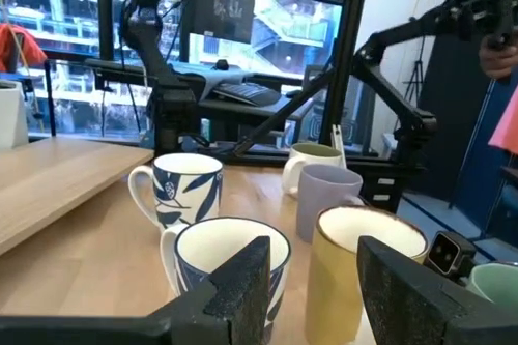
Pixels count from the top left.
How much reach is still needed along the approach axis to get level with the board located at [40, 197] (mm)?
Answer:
about 279 mm
